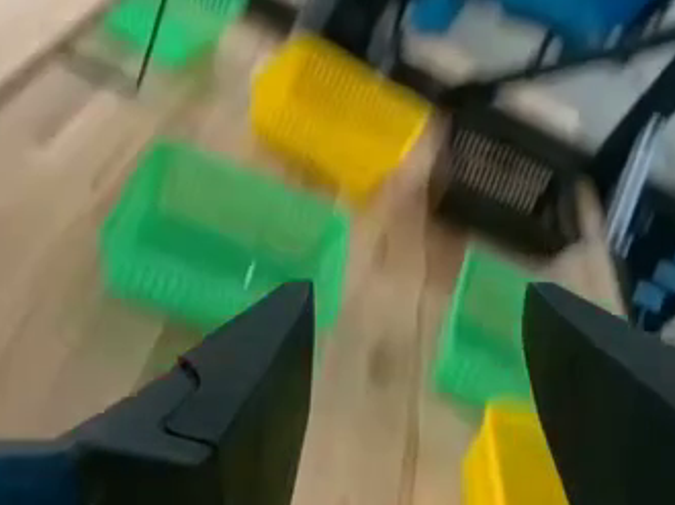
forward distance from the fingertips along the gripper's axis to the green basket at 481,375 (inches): 11.8
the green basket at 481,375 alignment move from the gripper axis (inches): 2.6 to the right / 8.7 down
